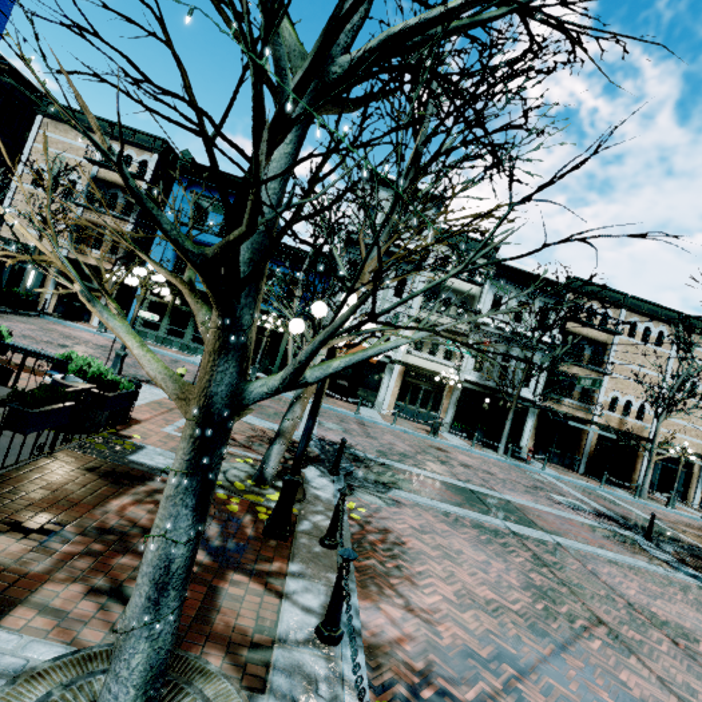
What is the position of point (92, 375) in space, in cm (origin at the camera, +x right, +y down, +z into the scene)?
(-478, 42, 814)

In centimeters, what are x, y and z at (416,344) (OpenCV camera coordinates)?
(418, -49, 2700)

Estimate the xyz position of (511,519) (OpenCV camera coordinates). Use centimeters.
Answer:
(432, 449, 1164)

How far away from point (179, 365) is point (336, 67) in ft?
66.2

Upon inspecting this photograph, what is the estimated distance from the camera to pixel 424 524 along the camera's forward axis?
9.17 m

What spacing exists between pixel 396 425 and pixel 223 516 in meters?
16.5

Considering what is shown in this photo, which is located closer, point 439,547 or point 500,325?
point 439,547

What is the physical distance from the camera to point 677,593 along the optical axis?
978 cm

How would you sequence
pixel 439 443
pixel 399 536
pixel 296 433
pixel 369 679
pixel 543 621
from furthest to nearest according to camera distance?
pixel 439 443 → pixel 296 433 → pixel 399 536 → pixel 543 621 → pixel 369 679

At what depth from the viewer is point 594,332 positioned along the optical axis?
89.6ft

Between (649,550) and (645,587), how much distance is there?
4114 millimetres

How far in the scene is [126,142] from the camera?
84.0 feet

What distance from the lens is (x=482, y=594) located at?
6.81 m

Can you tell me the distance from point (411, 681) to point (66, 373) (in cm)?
727

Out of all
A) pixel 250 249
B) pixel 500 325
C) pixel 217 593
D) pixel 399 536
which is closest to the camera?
pixel 250 249

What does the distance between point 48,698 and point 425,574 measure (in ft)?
16.9

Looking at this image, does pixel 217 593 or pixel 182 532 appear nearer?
pixel 182 532

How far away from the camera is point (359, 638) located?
4628 millimetres

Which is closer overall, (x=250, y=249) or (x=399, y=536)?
(x=250, y=249)

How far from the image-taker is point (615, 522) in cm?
1567

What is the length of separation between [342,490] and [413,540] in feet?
8.34

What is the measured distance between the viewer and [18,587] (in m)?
4.00

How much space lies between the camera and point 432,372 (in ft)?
86.9
